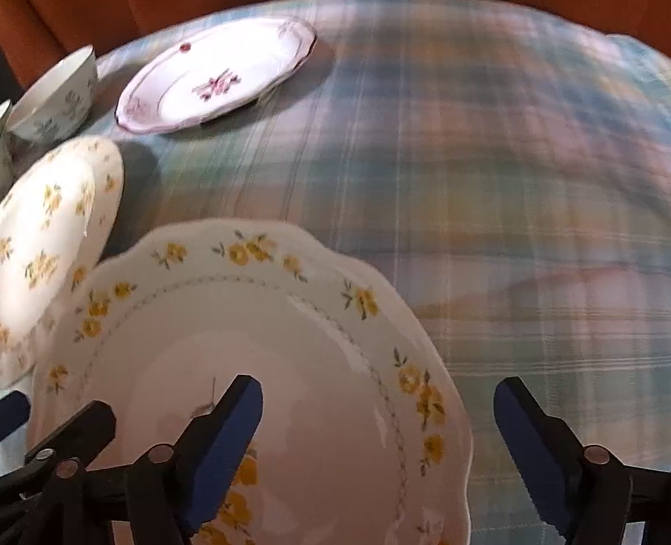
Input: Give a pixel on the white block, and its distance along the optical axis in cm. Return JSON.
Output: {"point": null, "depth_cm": null}
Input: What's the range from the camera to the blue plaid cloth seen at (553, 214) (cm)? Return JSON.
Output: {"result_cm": 17.2}
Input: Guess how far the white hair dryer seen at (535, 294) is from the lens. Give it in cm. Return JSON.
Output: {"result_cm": null}
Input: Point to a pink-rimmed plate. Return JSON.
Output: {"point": [217, 75]}
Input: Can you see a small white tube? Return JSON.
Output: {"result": false}
